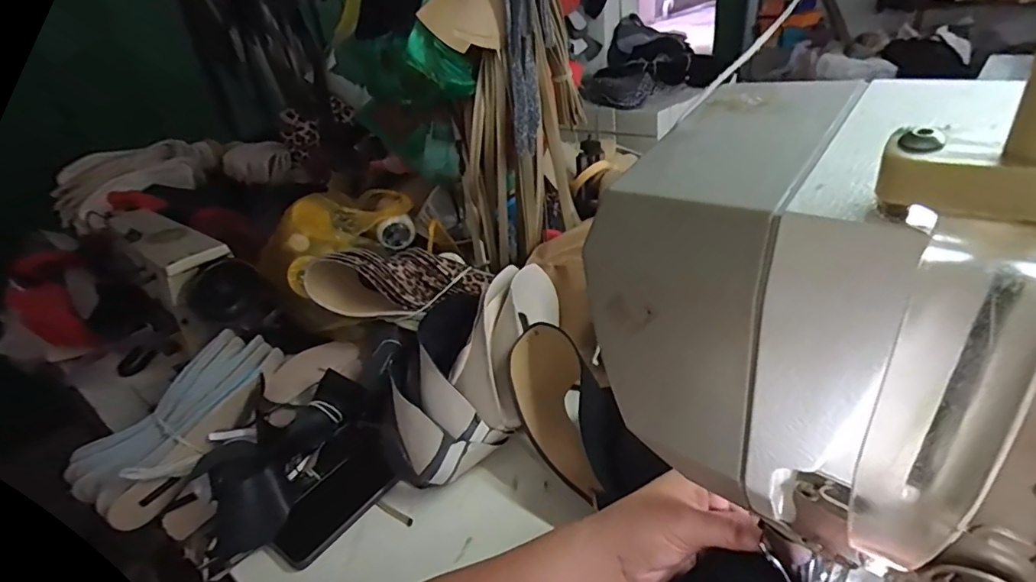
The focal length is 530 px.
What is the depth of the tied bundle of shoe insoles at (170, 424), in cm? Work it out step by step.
Edges: (93, 504), (261, 337)
Actual span ≈ 30.9 cm
Apparent span = √((261 − 93)² + (504 − 337)²) = 237 px
Distance = focal length × actual span ÷ apparent span = 530 × 30.9 ÷ 237 = 69.1 cm
